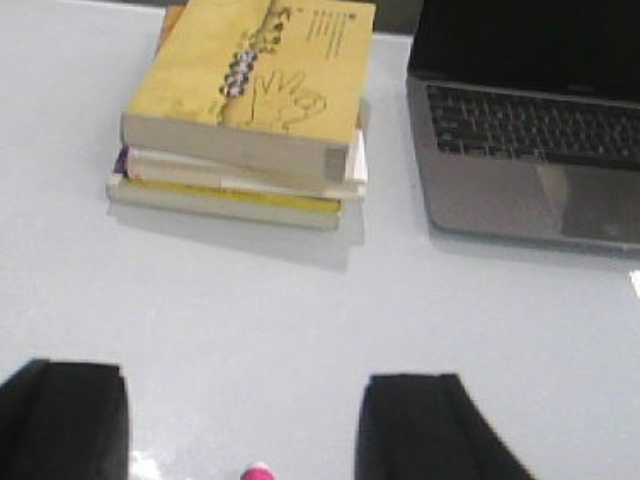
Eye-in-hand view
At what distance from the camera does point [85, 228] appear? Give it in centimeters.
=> 51.8 centimeters.
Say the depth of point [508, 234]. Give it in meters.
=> 0.563 meters.
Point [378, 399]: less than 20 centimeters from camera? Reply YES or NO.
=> YES.
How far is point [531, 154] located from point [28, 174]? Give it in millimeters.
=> 367 millimeters.
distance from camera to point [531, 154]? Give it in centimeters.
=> 64.2 centimeters.
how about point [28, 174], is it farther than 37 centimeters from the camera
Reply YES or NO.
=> YES.
